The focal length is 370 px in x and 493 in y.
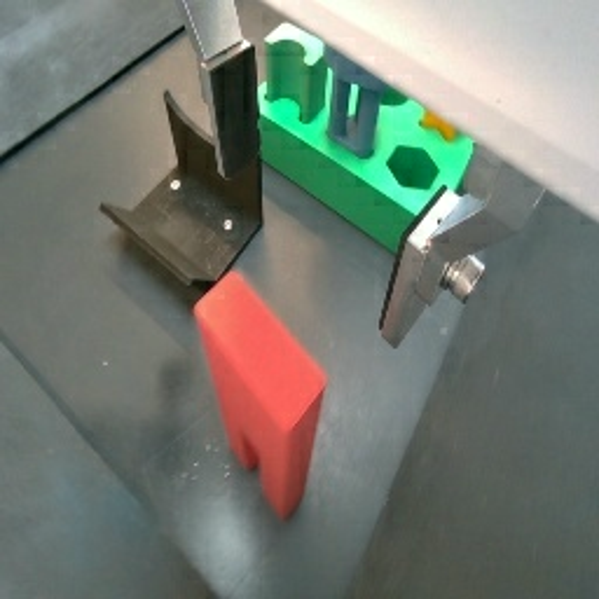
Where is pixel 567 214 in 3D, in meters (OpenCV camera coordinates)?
(0.252, -0.059, 0.331)

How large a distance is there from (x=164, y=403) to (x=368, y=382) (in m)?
0.17

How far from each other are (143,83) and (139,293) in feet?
0.88

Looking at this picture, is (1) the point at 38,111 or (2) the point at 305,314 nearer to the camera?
(2) the point at 305,314

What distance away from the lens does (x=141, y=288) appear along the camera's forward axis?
35.5 centimetres

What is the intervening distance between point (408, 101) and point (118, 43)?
0.39 m

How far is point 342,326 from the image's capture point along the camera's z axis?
343 mm

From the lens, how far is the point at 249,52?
14.4 centimetres

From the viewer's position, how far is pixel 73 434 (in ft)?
0.91

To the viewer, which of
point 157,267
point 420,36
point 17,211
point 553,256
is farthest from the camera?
point 17,211

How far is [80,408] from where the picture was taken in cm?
30.2

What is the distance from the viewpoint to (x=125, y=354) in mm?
325

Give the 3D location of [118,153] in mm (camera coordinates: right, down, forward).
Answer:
(-210, -132, 437)

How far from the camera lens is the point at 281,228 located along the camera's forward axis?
393 mm

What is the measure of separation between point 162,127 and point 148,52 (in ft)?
0.45

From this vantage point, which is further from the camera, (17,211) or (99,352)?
(17,211)

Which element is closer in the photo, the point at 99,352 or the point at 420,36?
the point at 420,36

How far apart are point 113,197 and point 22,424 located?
0.686 ft

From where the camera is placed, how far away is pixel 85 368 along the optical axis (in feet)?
1.04

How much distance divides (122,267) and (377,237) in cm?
26.2

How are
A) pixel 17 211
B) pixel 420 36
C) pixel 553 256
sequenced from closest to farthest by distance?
1. pixel 420 36
2. pixel 553 256
3. pixel 17 211

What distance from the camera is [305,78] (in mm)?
361

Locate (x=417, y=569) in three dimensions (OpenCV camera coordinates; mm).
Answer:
(77, 125, 223)
